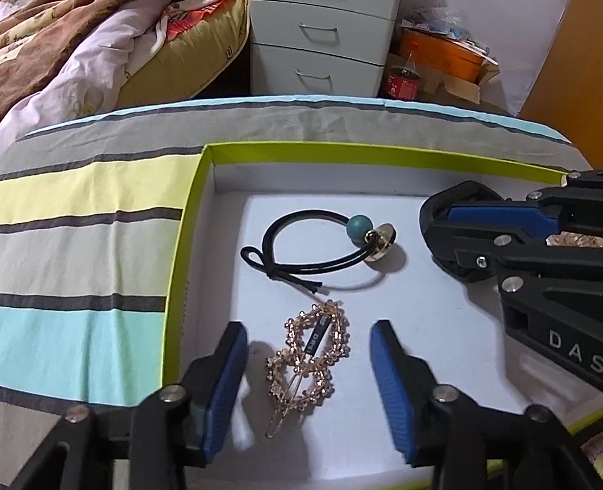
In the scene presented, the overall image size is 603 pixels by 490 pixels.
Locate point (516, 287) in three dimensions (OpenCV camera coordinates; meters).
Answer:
(0.067, 0.013, 0.087)

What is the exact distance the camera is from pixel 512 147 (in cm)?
24.1

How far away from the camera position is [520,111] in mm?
1114

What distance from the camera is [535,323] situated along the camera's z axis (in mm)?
74

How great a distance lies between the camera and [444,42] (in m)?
0.86

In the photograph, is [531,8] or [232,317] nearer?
[232,317]

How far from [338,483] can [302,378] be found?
45mm

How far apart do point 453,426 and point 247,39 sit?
38.95 inches

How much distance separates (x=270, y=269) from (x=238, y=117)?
0.13 metres

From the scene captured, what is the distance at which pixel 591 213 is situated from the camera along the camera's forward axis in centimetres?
10.3

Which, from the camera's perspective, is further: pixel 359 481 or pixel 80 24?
pixel 80 24

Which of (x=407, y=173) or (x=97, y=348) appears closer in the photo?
(x=97, y=348)

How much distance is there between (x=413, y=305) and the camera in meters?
0.15

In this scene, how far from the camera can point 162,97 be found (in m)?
0.61

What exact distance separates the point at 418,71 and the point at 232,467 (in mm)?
1120

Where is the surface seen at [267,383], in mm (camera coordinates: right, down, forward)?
(-13, 55, 124)

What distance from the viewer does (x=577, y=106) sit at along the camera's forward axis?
672 millimetres

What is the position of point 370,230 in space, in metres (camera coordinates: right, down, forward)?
(0.032, -0.007, 0.154)

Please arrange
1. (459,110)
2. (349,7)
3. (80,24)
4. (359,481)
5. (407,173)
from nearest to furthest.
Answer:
(359,481) < (407,173) < (459,110) < (80,24) < (349,7)

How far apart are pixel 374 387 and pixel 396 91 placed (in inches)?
38.82

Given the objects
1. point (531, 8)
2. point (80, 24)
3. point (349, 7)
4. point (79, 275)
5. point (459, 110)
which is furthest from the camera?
point (531, 8)

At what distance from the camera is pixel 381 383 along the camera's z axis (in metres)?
0.10

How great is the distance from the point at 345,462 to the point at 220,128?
207 mm
